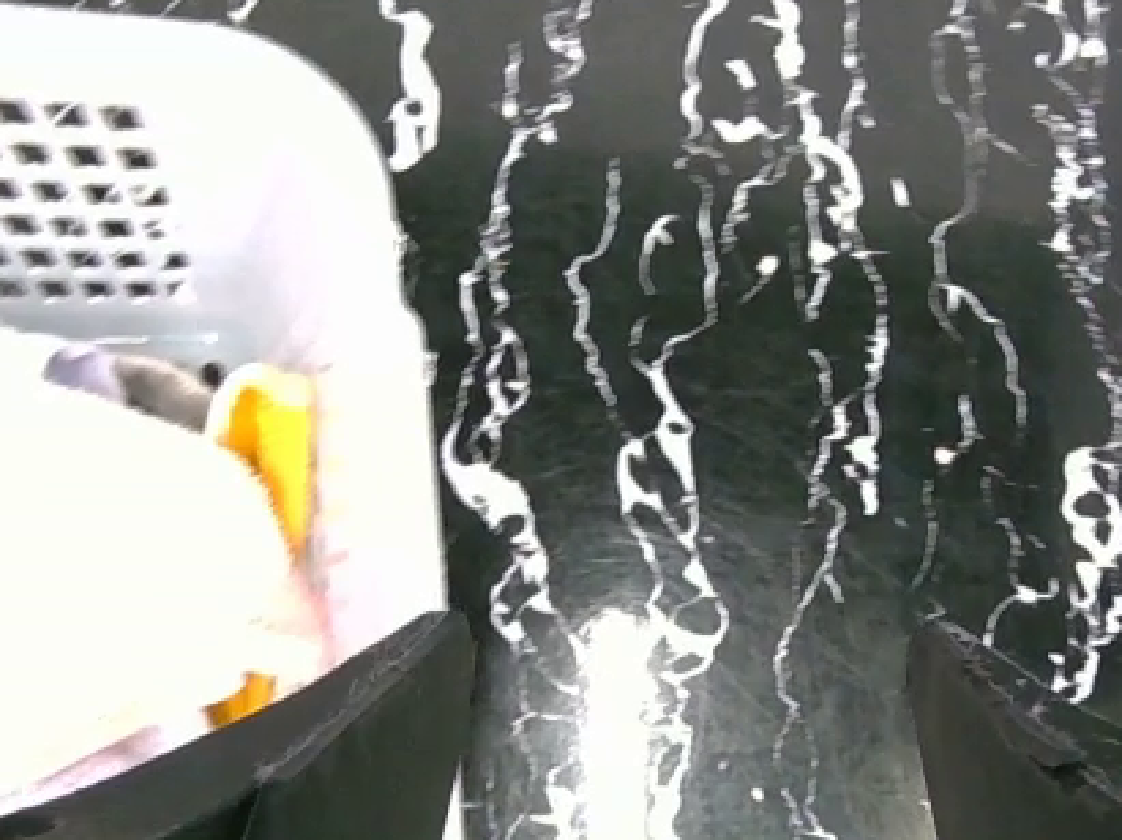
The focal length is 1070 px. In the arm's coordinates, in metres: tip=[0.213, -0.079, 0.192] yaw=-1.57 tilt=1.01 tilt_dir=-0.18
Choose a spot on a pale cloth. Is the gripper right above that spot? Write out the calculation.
Pale cloth: pixel (17, 560)
Where the gripper would land: (523, 647)
Gap right in the image ≈ -0.121 m
Gap up in the image ≈ 0.018 m
Image right, in the arm's axes = (cos(yaw), sin(yaw)) = (cos(-1.57), sin(-1.57)) = (0.001, -1.000)
Image up, in the arm's axes = (-sin(yaw), cos(yaw)) = (1.000, 0.001)
Move = gap right × image right + gap up × image up = -0.121 × (0.001, -1.000) + 0.018 × (1.000, 0.001) = (0.018, 0.121) m
Target = tip + move = (0.213, -0.079) + (0.018, 0.121) = (0.231, 0.042) m
Length of the move = √(0.018² + 0.121²) = 0.122 m
Lined up (within 0.02 m)? 0.122 ≥ 0.02, so no
